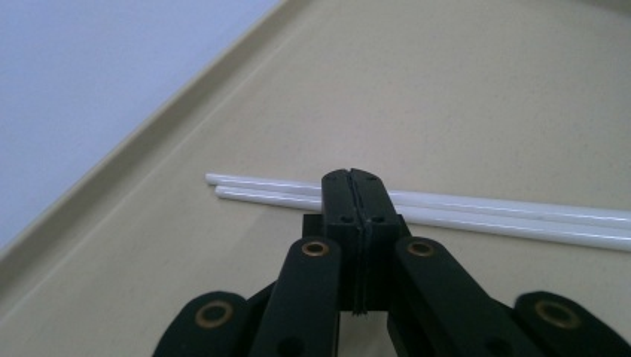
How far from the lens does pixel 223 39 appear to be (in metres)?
0.15

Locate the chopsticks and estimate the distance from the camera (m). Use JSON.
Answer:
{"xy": [493, 216], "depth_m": 0.109}

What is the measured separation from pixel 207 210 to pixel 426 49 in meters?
0.12

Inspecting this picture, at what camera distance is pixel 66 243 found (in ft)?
0.35

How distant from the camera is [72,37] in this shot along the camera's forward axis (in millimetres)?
159

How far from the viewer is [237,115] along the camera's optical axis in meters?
0.13

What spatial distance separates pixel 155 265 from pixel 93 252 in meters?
0.02

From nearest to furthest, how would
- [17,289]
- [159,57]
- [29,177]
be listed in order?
[17,289] < [29,177] < [159,57]

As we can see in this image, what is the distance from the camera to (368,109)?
131 millimetres

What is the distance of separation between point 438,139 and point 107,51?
6.16 inches

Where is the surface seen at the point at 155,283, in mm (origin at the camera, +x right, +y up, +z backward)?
(-52, -34, -104)

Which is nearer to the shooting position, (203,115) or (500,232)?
(500,232)

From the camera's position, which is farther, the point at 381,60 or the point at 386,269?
the point at 381,60

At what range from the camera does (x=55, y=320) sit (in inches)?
3.92

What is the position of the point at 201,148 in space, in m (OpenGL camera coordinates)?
(-0.044, 0.012, -0.125)

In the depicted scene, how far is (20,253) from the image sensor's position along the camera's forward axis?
0.10m

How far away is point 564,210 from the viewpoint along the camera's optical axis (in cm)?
10.8

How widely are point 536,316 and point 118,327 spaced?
0.11 metres
